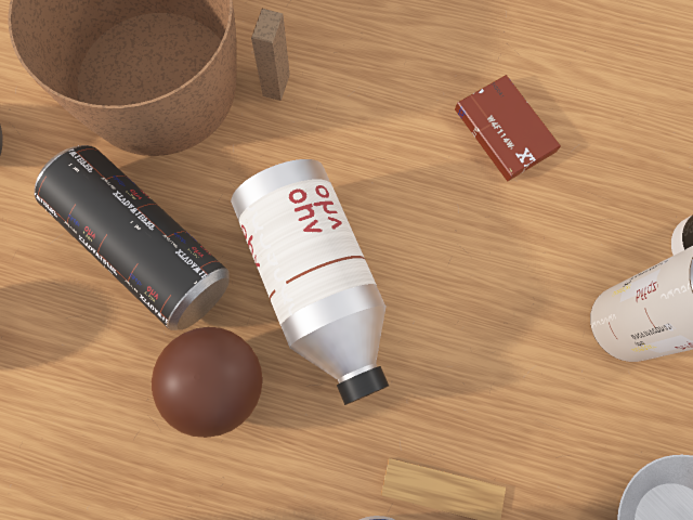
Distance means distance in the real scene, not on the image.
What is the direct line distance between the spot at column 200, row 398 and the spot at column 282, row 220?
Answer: 11.4 centimeters.
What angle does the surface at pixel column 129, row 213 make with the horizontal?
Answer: 19 deg.
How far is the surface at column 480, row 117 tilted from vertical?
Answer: 90 deg.
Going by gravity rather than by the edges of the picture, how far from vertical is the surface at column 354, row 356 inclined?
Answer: 56 deg.
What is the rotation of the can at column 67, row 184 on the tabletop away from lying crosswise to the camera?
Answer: 42 deg.
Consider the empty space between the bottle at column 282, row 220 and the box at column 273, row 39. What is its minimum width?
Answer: 7.6 centimeters.
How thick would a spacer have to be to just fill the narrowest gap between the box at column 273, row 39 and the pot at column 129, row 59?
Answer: 1.2 centimeters.
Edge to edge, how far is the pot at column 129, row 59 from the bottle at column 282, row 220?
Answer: 6.0 centimeters.
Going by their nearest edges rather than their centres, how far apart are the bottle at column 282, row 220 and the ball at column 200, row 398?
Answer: 2.1 centimeters.
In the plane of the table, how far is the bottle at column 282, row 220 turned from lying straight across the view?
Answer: 67 deg.
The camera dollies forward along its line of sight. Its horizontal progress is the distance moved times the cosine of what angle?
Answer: 75 deg.
